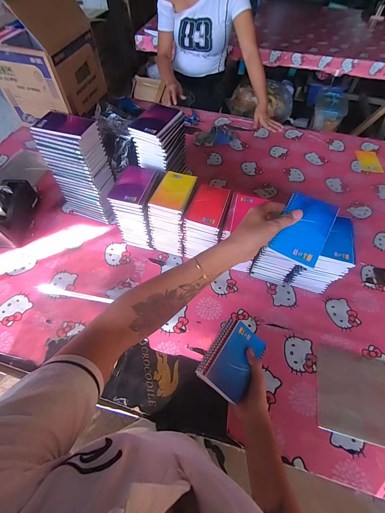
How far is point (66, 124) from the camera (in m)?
0.579
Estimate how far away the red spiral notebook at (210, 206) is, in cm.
59.7
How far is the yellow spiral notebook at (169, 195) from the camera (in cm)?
61.3
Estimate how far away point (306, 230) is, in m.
0.418
